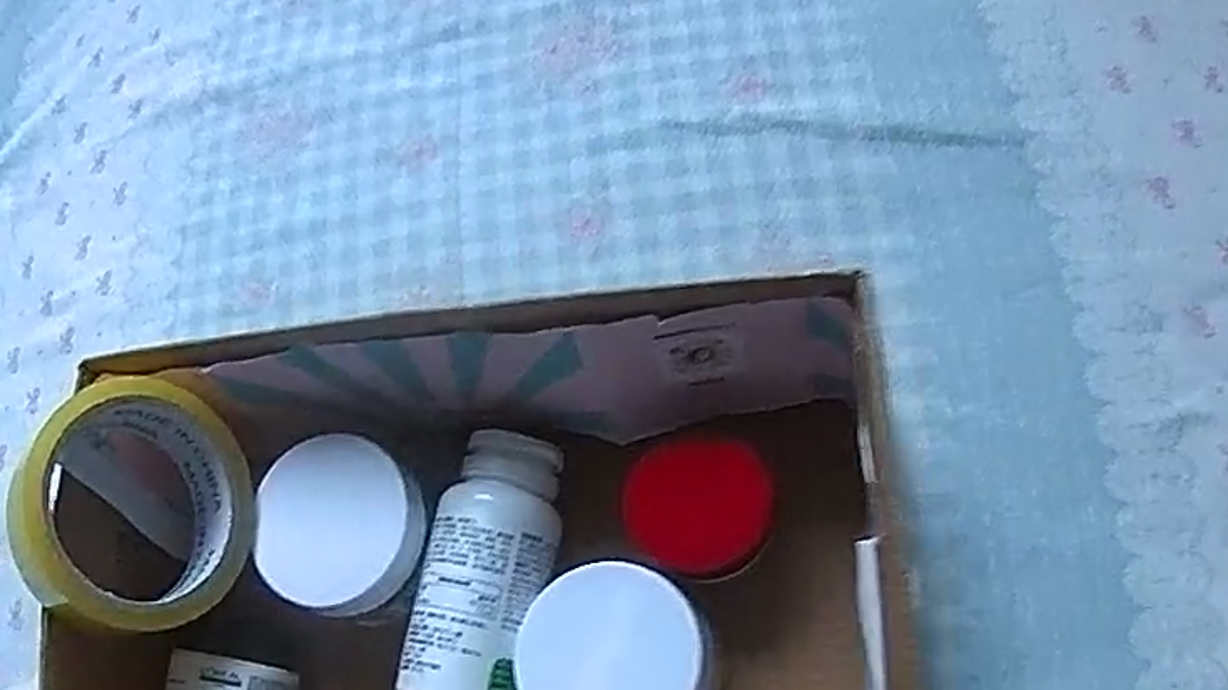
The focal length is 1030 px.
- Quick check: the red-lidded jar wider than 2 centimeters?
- Yes
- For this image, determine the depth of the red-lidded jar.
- 35.6 centimeters
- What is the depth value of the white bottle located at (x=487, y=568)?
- 36.1 centimeters
